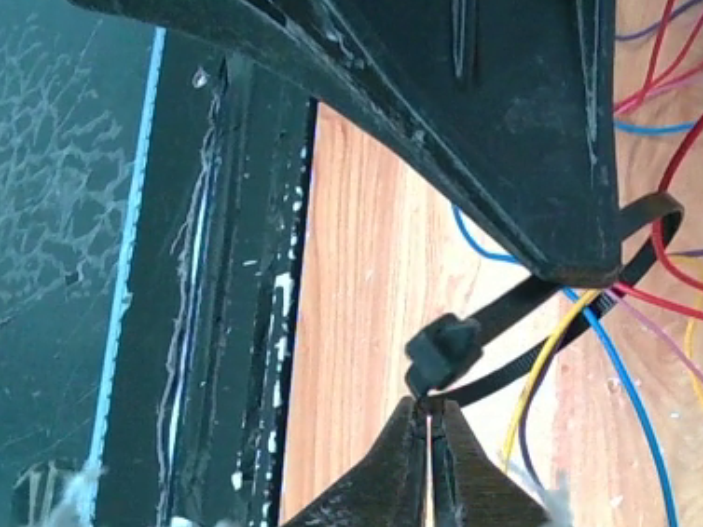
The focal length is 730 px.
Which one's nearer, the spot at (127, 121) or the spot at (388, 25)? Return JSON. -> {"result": "spot at (388, 25)"}
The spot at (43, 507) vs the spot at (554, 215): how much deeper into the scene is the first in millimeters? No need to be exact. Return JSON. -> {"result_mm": 303}
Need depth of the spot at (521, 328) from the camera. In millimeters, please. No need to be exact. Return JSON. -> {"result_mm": 267}
